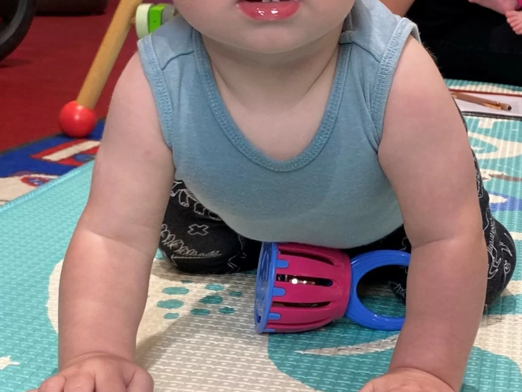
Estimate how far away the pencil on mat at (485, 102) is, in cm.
150.0
